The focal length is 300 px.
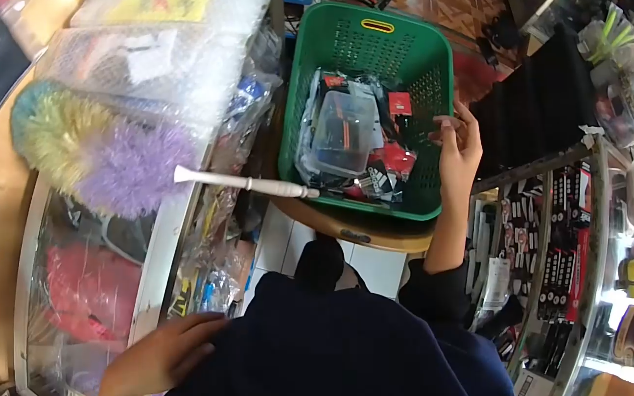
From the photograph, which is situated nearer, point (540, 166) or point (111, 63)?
point (111, 63)

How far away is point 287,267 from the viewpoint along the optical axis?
134.0 cm

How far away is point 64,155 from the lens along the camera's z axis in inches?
11.30

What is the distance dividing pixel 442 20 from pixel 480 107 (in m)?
0.493

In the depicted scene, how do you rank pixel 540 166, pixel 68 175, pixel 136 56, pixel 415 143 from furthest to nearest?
pixel 415 143 > pixel 540 166 > pixel 136 56 > pixel 68 175

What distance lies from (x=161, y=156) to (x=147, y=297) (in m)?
0.195

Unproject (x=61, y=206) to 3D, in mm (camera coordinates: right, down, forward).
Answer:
(-468, 17, 410)

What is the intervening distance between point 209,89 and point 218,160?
19.1cm

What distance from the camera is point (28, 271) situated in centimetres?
32.5

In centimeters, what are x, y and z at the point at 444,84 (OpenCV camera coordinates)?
(37.7, -32.2, 77.4)

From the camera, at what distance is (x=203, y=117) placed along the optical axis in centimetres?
36.7

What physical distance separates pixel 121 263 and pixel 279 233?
99.7 centimetres

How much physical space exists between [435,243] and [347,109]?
1.977ft

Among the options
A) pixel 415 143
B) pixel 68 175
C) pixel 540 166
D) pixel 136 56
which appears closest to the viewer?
pixel 68 175

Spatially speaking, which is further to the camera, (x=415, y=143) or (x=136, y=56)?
(x=415, y=143)

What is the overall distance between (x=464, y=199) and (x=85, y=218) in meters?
0.562

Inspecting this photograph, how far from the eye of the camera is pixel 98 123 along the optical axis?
0.316m

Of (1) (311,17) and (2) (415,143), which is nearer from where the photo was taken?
(1) (311,17)

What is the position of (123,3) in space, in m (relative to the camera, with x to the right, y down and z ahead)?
(-0.311, -0.333, 0.347)

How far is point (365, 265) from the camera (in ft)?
4.445

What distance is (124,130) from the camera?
0.318 m

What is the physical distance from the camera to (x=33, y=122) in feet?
0.884

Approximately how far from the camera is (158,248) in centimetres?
36.2
